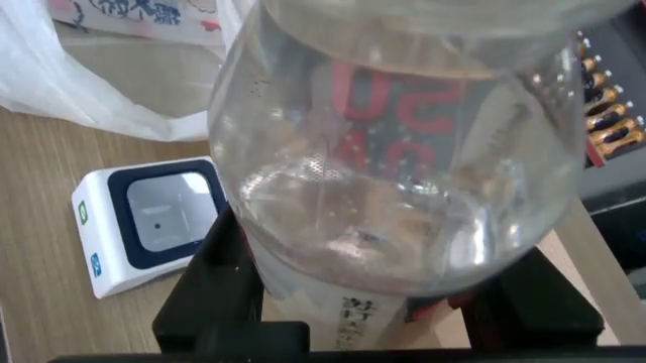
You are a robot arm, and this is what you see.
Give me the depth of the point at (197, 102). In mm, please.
Approximately 396 mm.

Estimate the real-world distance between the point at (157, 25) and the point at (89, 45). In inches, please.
approx 3.5 in

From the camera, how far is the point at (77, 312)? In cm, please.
I'd estimate 27.2 cm.

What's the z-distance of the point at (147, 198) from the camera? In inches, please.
The depth is 11.6 in.

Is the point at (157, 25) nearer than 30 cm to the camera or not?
no

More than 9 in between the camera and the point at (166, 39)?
yes

